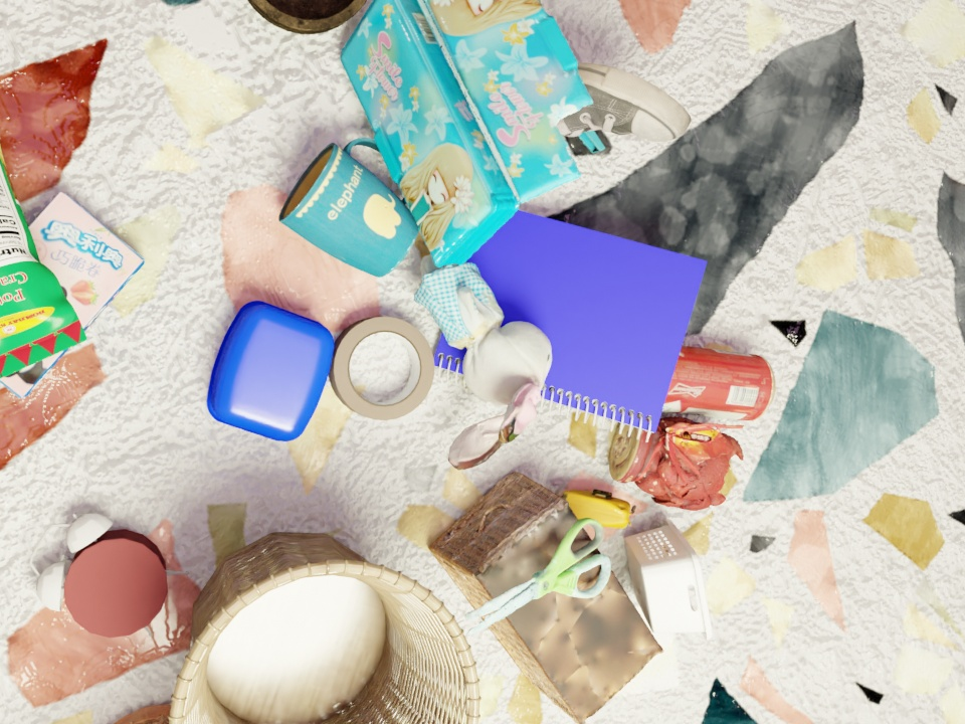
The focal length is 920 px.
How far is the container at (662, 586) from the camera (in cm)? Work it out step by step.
Edge pixels: (655, 527), (681, 633)
Actual span ≈ 10.3 cm
Apparent span = √((681 - 655)² + (633 - 527)²) = 109 px
Distance = focal length · actual span / apparent span = 920 · 10.3 / 109 = 86.9 cm
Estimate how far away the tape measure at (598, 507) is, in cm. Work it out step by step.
Edge pixels: (564, 496), (630, 517)
Actual span ≈ 6.6 cm
Apparent span = √((630 - 564)² + (517 - 496)²) = 69 px
Distance = focal length · actual span / apparent span = 920 · 6.6 / 69 = 88.0 cm
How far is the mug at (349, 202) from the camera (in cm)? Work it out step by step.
Edge pixels: (300, 177), (407, 252)
Actual span ≈ 11.5 cm
Apparent span = √((407 - 300)² + (252 - 177)²) = 131 px
Distance = focal length · actual span / apparent span = 920 · 11.5 / 131 = 80.8 cm
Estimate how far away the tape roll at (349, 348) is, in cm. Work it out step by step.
Edge pixels: (330, 368), (434, 367)
Actual span ≈ 9.5 cm
Apparent span = √((434 - 330)² + (368 - 367)²) = 104 px
Distance = focal length · actual span / apparent span = 920 · 9.5 / 104 = 84.0 cm
